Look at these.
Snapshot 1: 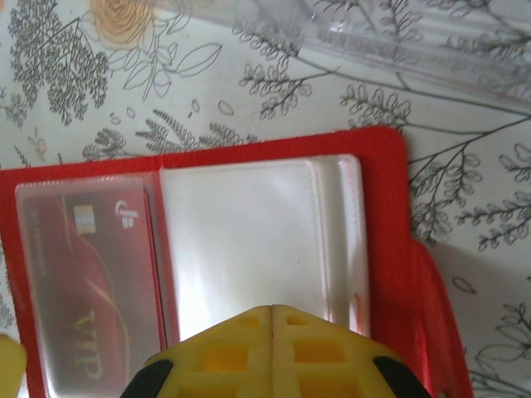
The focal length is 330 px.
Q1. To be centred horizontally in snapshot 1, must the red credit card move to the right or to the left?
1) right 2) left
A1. 1

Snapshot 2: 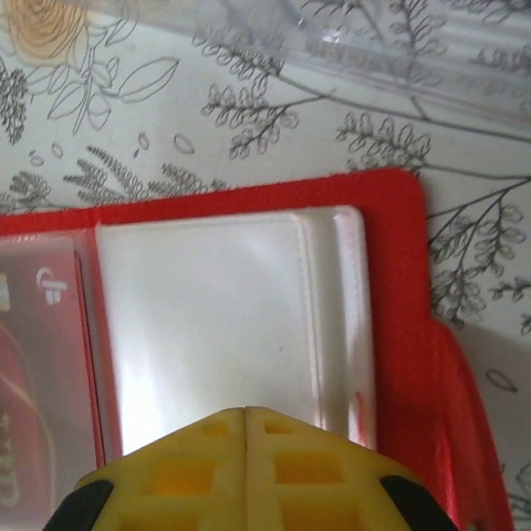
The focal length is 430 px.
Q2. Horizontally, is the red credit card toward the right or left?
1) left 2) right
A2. 1

